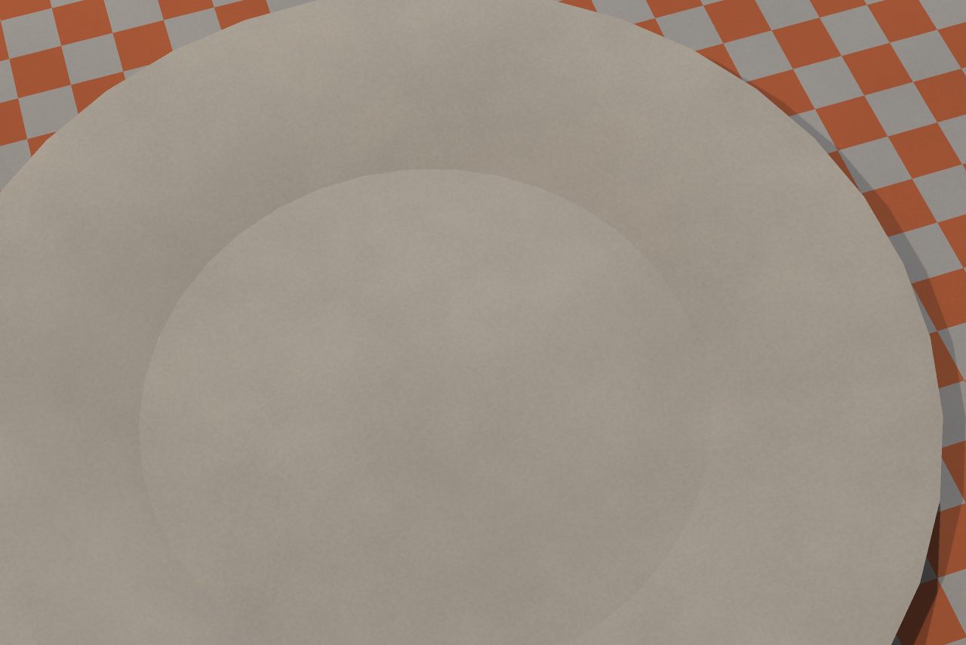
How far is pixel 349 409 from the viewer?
331mm

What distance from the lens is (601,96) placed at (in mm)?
363

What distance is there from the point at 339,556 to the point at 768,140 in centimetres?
13.5

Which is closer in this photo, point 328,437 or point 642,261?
point 328,437

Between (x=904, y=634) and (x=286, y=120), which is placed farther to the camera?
(x=286, y=120)

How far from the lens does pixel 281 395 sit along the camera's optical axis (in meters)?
0.333

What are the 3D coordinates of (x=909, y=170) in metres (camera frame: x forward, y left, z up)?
(0.366, -0.100, 0.036)

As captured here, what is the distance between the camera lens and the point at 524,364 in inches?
13.23

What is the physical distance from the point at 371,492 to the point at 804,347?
0.316ft

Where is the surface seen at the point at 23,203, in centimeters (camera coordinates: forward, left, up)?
(34.6, 10.2, 2.6)

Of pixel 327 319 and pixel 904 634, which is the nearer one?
pixel 904 634

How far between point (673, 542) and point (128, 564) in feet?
0.359

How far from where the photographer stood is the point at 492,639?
30.5cm

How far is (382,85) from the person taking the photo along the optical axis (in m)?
0.366

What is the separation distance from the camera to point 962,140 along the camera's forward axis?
370mm

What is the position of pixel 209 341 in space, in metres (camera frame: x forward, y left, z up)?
(0.340, 0.060, -0.004)

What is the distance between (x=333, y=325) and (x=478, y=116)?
0.063 metres

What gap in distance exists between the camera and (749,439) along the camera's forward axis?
32.3 cm

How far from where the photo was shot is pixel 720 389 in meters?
0.332

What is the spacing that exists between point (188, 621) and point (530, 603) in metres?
0.068

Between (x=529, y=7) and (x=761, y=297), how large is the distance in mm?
93
